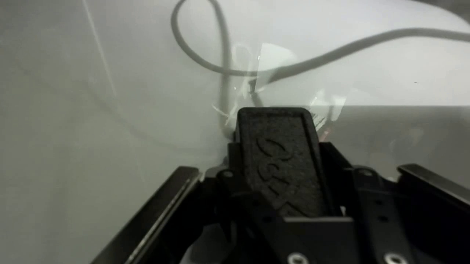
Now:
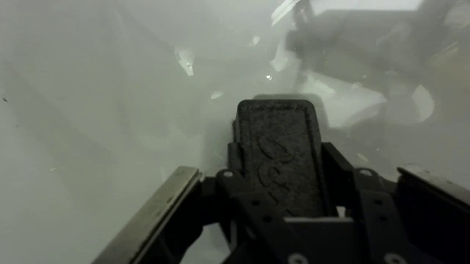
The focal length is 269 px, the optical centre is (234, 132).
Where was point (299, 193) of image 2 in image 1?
moved
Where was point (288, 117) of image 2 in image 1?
moved
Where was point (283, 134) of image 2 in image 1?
moved
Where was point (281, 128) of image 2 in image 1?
moved
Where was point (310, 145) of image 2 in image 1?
moved
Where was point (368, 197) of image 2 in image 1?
on the gripper
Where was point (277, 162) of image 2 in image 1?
moved
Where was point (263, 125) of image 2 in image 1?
moved
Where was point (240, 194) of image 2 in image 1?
on the gripper
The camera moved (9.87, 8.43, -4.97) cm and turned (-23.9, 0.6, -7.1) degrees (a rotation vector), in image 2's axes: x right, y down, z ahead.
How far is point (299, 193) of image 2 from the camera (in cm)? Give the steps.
Match in image 1: it moved, so can't triangulate
Depth by eye ≈ 14.2 cm
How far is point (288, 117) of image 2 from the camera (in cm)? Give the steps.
Match in image 1: it moved, so can't triangulate
Depth by eye ≈ 16.7 cm
